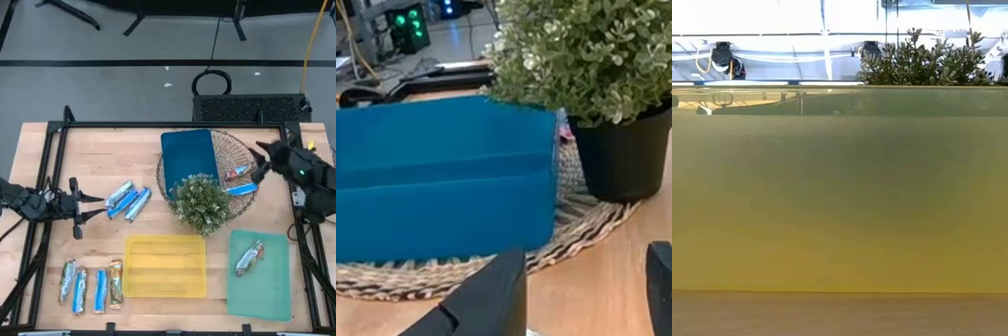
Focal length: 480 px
closer one (pixel (477, 122), pixel (602, 94)): Pixel (602, 94)
extra depth of pixel (571, 210) over pixel (409, 319): 7.5 cm
greater camera distance (pixel (532, 308), pixel (481, 155)): Pixel (481, 155)
pixel (510, 168) z-depth: 48.8 cm
Euclidean pixel (481, 155)–pixel (510, 168): 4.2 cm
